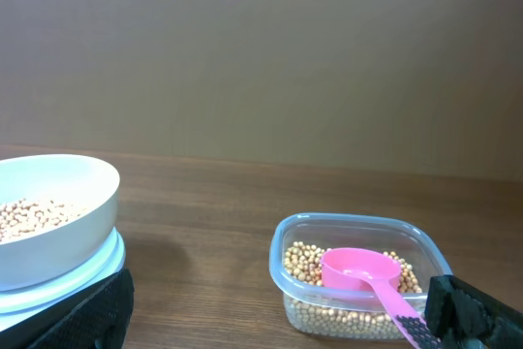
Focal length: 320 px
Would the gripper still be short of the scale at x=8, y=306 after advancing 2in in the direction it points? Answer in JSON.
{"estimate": true}
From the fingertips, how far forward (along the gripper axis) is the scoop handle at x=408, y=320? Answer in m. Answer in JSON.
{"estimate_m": 0.077}
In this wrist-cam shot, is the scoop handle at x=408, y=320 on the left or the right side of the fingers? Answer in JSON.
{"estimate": "right"}
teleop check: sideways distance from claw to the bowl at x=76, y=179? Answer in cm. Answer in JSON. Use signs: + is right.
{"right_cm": -24.3}
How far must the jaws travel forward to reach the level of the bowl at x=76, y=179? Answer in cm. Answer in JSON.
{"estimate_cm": 25.2}
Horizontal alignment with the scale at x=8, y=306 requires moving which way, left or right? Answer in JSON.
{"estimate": "left"}
